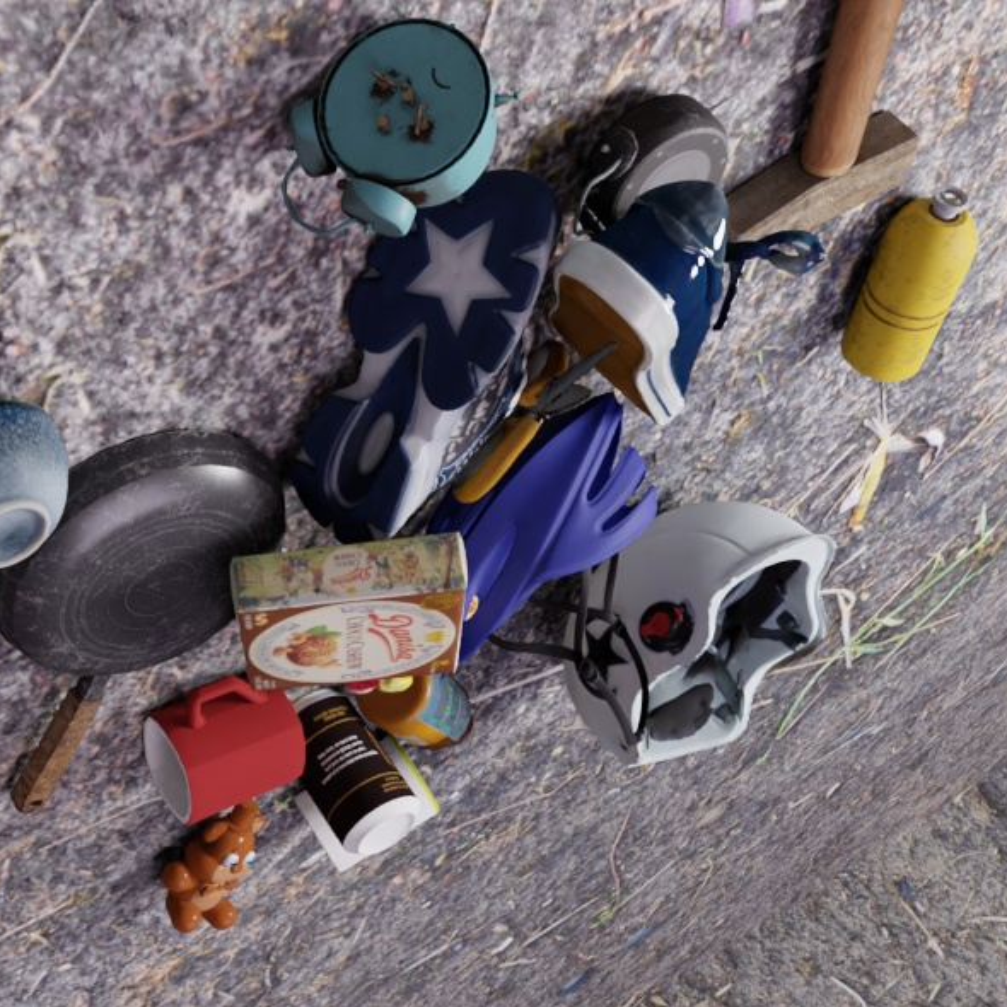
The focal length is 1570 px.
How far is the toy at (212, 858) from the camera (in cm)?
135.8
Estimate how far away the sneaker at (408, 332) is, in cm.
97.1
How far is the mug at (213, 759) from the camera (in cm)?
116.8
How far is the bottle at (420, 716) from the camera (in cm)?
134.0
